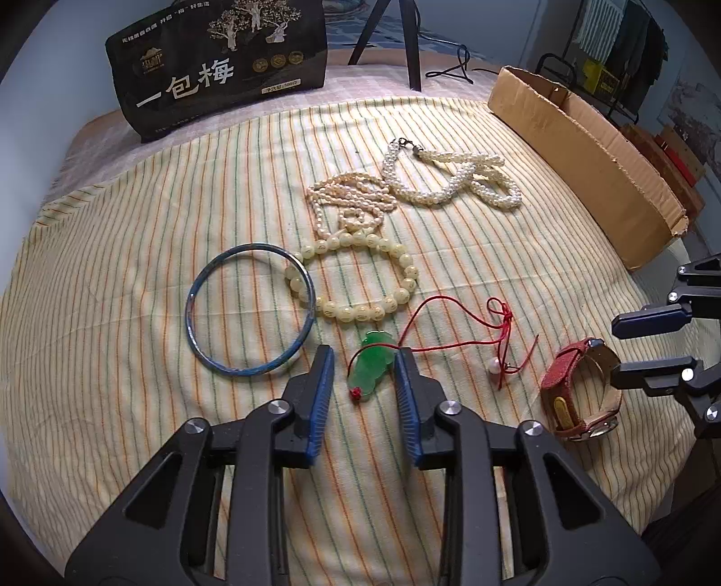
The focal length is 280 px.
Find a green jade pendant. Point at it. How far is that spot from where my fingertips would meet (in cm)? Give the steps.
Where the fingertips would meet: at (360, 357), depth ≈ 13.1 cm
Green jade pendant: at (371, 369), depth ≈ 12.2 cm
Ahead = object depth - fingertip depth = 12.2 - 13.1 = -0.9 cm
Right of the fingertips ≈ 0.5 cm
Down from the fingertips ≈ 0.4 cm
Total distance = √(ahead² + right² + down²) = √((-0.9)² + 0.5² + 0.4²) = 1.1 cm
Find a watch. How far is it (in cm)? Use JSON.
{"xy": [578, 392], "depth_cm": 11.9}
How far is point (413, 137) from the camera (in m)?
0.215
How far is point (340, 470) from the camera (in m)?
0.100
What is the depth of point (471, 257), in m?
0.156
